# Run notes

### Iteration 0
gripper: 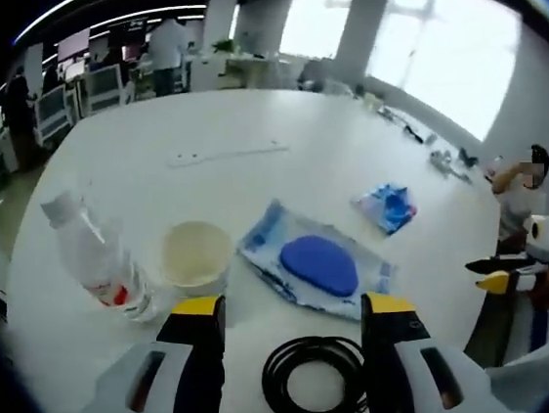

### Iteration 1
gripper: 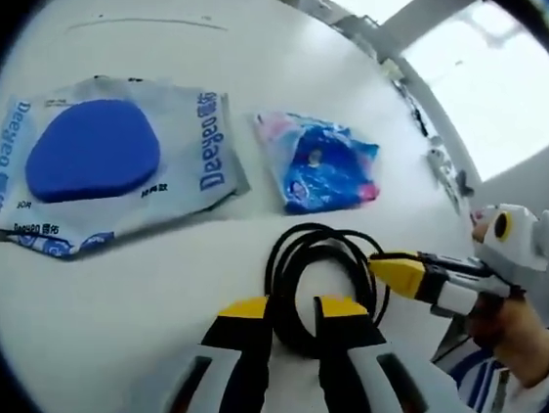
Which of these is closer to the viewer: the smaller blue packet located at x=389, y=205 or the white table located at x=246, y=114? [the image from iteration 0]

the smaller blue packet

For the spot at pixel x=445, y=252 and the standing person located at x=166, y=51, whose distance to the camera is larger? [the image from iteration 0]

the standing person located at x=166, y=51

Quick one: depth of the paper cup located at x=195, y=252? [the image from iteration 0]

0.20 m

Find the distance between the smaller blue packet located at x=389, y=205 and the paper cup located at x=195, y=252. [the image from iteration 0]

0.36 m

